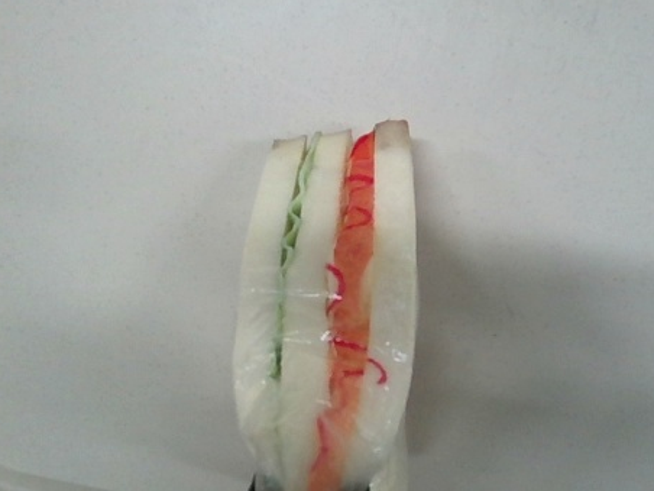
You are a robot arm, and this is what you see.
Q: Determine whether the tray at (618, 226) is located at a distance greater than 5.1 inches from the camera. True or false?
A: true
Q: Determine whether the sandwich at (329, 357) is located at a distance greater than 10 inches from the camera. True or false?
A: false
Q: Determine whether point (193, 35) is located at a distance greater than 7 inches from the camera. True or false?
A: true
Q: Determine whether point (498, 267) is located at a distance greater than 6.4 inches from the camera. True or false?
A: true
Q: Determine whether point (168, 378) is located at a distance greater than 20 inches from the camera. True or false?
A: false
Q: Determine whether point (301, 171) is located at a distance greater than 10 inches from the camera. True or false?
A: false
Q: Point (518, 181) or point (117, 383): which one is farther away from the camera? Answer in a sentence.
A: I think point (117, 383).
